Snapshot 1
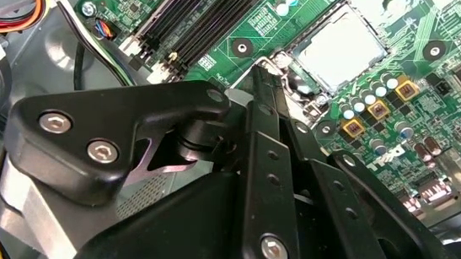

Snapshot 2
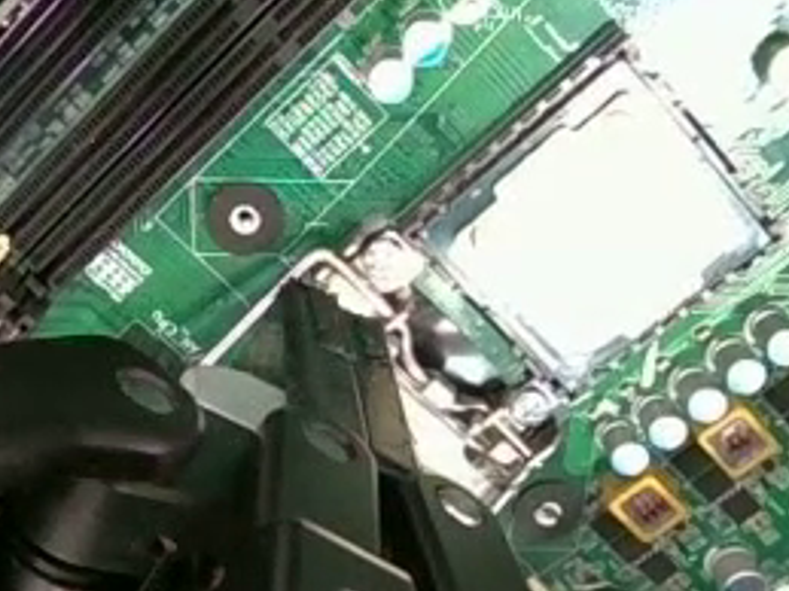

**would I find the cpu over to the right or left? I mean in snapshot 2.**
Right.

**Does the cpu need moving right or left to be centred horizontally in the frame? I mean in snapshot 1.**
Left.

